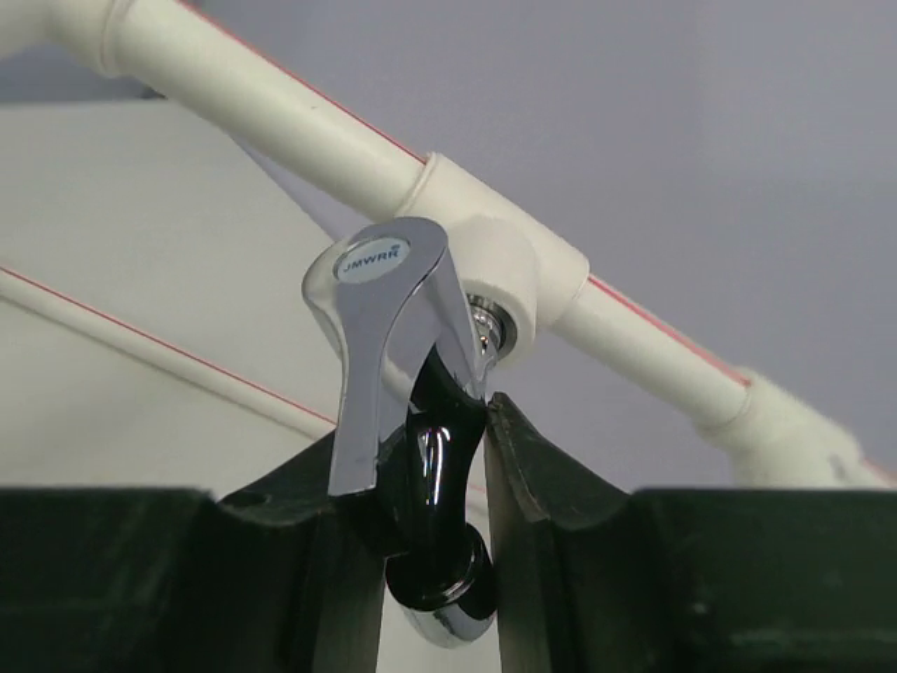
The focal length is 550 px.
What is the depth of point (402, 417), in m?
0.103
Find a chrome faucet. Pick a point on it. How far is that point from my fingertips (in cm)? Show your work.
Where the fingertips would meet: at (440, 402), depth ≈ 14.9 cm
Chrome faucet: at (418, 344), depth ≈ 10.9 cm
Forward = object depth − fingertip depth = 10.9 − 14.9 = -4.0 cm
Right of the fingertips ≈ -0.4 cm
Down from the fingertips ≈ -1.6 cm
Total distance = √(forward² + right² + down²) = √((-4.0)² + (-0.4)² + (-1.6)²) = 4.3 cm
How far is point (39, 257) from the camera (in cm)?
50.7
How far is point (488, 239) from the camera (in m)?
0.160
